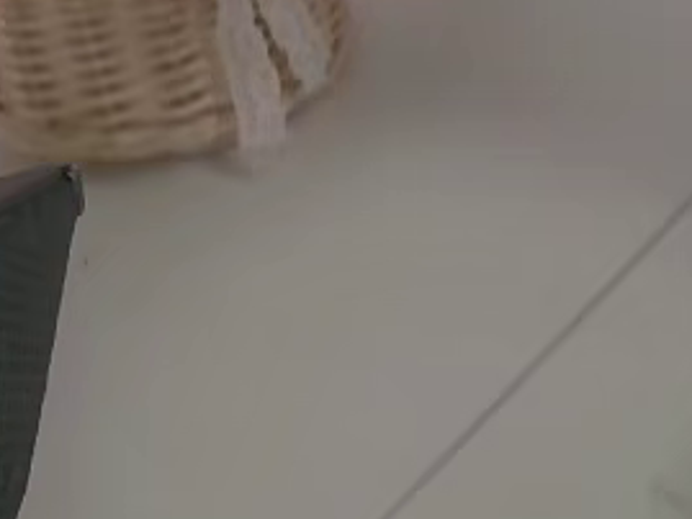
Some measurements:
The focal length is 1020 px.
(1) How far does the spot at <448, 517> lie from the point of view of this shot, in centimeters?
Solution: 30.0 cm.
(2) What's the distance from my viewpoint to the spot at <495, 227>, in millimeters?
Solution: 397 mm.
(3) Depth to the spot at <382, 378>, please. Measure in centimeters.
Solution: 34.7 cm.
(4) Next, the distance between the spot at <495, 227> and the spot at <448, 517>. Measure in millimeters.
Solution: 132 mm.
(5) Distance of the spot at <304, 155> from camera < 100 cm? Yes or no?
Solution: Yes.
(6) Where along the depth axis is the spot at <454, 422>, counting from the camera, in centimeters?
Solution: 32.7 cm.
